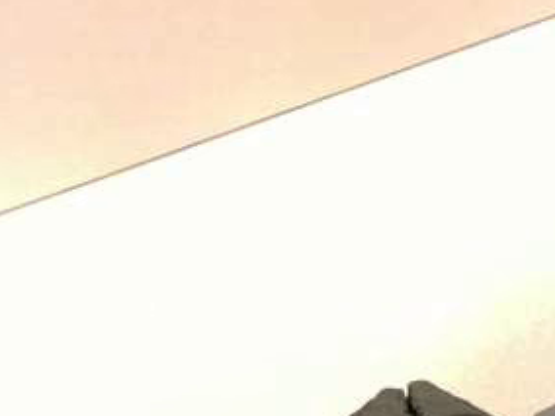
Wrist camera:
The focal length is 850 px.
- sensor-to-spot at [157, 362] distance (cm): 49.2
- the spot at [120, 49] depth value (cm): 54.5
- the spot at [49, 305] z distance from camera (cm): 53.9
